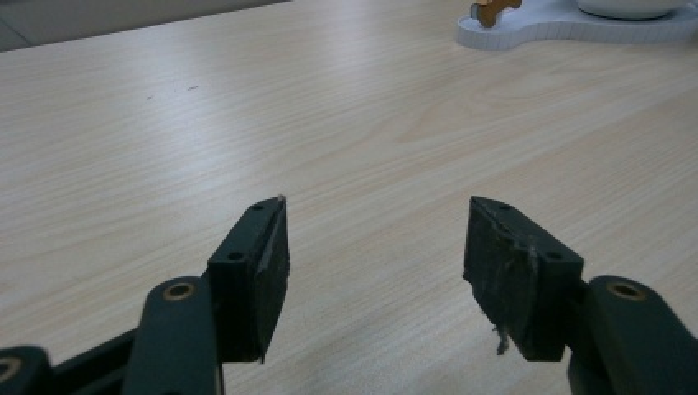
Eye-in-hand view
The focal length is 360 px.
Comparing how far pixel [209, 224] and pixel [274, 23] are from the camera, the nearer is pixel [209, 224].
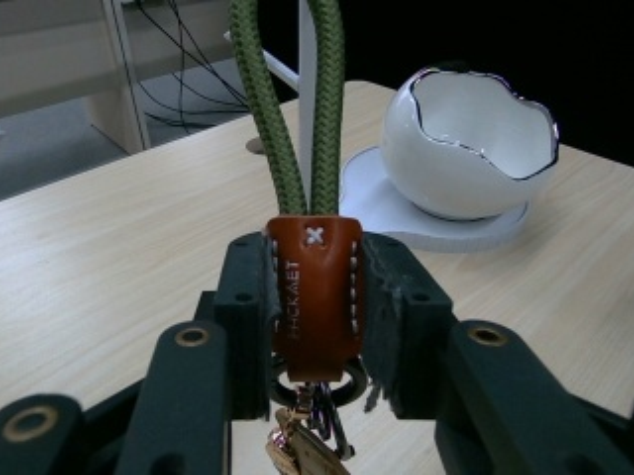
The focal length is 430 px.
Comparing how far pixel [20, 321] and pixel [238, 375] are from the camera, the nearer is pixel [238, 375].
